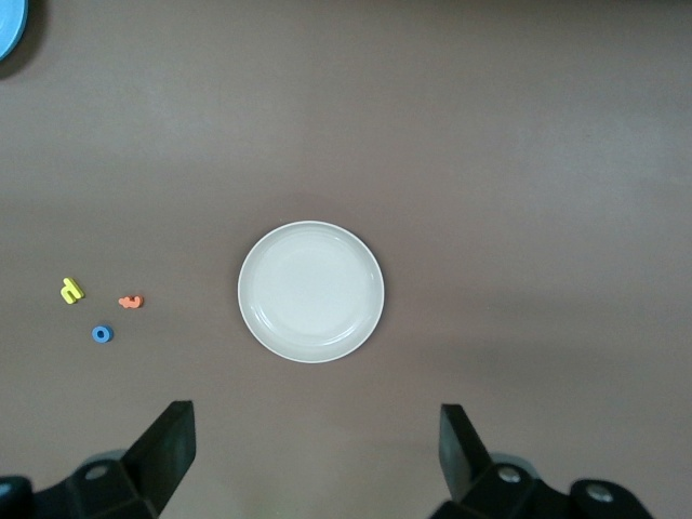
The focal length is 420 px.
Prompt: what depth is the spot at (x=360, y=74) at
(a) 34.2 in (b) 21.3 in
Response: (b)

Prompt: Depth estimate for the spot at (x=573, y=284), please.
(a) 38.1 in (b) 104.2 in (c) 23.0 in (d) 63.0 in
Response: (c)

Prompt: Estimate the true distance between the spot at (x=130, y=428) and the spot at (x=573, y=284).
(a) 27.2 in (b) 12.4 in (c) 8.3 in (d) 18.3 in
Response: (a)

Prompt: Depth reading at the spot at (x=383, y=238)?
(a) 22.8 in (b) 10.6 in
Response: (a)

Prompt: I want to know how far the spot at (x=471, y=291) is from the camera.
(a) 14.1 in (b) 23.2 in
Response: (b)

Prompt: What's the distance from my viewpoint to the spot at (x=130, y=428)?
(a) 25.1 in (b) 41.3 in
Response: (a)

